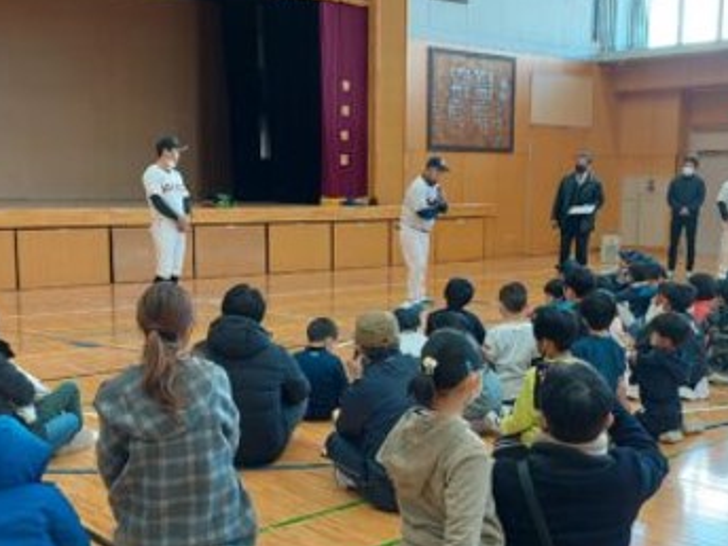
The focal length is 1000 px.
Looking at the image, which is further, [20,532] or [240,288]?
[240,288]

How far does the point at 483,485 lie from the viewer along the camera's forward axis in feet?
7.99

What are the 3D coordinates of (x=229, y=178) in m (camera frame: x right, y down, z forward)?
(-2.34, -1.62, 17.49)

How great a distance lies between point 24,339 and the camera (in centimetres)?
803

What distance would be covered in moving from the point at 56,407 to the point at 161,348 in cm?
205

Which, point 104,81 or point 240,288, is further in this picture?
point 104,81

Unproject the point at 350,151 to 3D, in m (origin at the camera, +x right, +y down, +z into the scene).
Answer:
(-0.21, -1.82, 15.18)

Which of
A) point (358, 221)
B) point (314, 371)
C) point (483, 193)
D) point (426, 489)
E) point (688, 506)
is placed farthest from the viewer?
point (483, 193)

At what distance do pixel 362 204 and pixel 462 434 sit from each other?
12.3m

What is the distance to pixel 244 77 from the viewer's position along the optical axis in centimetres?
1664

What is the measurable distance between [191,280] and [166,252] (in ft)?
7.59

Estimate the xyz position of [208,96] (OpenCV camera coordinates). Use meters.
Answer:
(-2.71, -3.06, 17.59)

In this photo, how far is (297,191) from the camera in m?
15.6

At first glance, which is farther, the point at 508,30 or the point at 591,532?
the point at 508,30

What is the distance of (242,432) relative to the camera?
4.52m

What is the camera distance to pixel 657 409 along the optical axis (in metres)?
5.19

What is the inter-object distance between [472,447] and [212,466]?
106 centimetres

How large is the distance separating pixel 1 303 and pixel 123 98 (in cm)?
707

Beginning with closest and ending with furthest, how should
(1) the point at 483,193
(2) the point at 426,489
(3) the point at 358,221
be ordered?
(2) the point at 426,489
(3) the point at 358,221
(1) the point at 483,193

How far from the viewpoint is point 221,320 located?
175 inches

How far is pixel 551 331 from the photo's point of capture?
12.4 ft

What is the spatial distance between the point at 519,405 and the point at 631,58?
1522cm

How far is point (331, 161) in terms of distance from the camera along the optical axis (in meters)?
14.9
